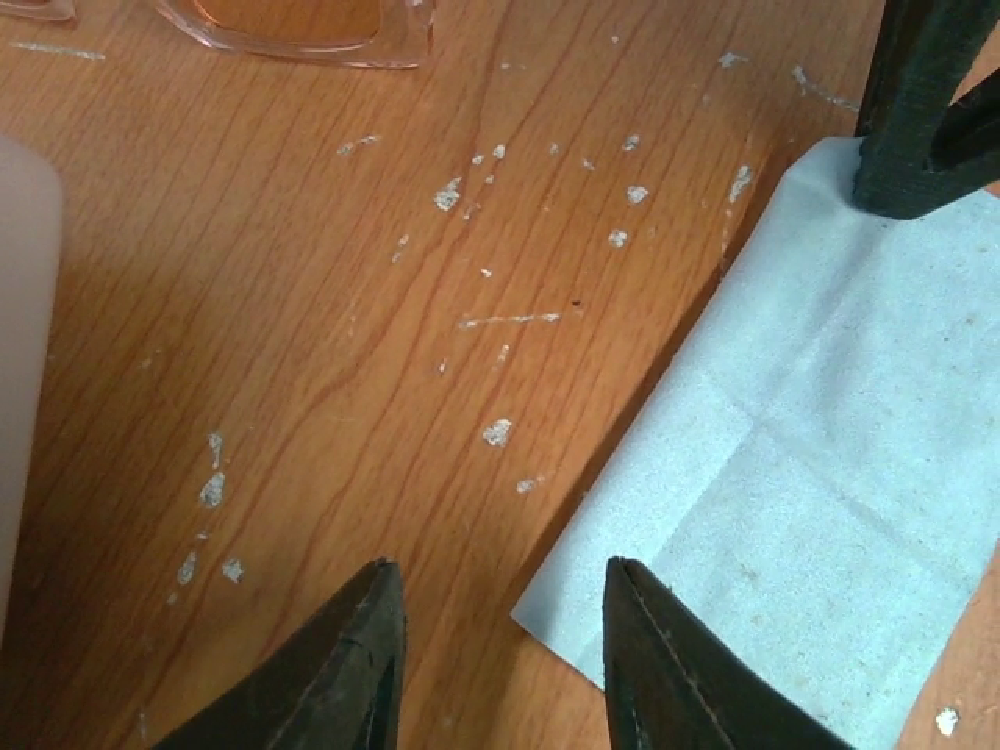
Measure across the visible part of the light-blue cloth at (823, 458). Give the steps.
Physical size ≈ 7.3 cm
Endpoints: (672, 364), (988, 561)
Apparent size = √((988 − 672)² + (561 − 364)²) = 372 px
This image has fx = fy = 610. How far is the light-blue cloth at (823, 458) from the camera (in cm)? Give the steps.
Depth = focal length × physical size ÷ apparent size = 610 × 7.3 ÷ 372 = 12.0 cm
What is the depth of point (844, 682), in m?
0.116
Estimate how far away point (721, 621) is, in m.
0.119
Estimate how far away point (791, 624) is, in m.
0.118
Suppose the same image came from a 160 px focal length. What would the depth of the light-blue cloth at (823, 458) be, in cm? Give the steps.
Depth = focal length × physical size ÷ apparent size = 160 × 7.3 ÷ 372 = 3.1 cm
